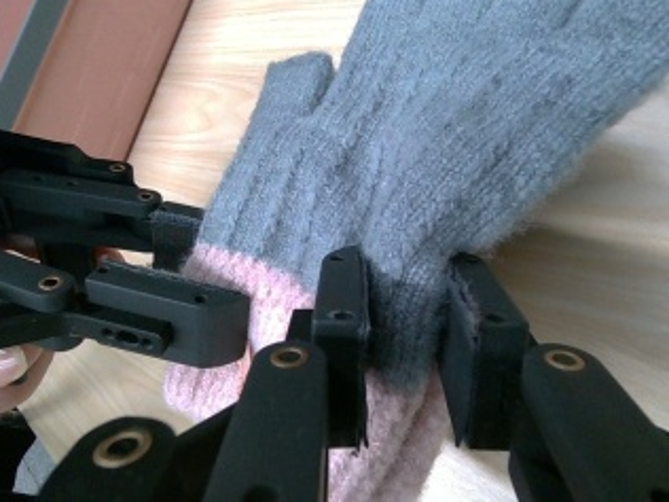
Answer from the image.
(1) Where along the depth axis is the spot at (454, 265), counting from the camera in centimetres? Roughly is fine.
Solution: Looks like 9 cm.
(2) Please tell me the depth of the spot at (197, 172) as seen from the camera. (Unit: centimetres) Roughly is fine.
Solution: 29 cm.
(3) Let me know the depth of the spot at (98, 242). (Unit: centimetres) Roughly is fine.
Solution: It's 16 cm away.
(4) Along the camera's optical axis, how much farther is the spot at (288, 223) than the spot at (373, 359) in centimetres? Roughly is fine.
Solution: The spot at (288, 223) is 2 cm farther back.
(5) Range to the spot at (523, 51) in centimetres? Roughly is fine.
Solution: Close to 9 cm.
(6) How far is it from the spot at (295, 181) over to the spot at (373, 359) in centimetres? Roughly is fine.
Solution: Best guess: 5 cm.
(7) i need the depth for the spot at (295, 181)
(Unit: centimetres) Roughly is fine.
Solution: Approximately 12 cm.
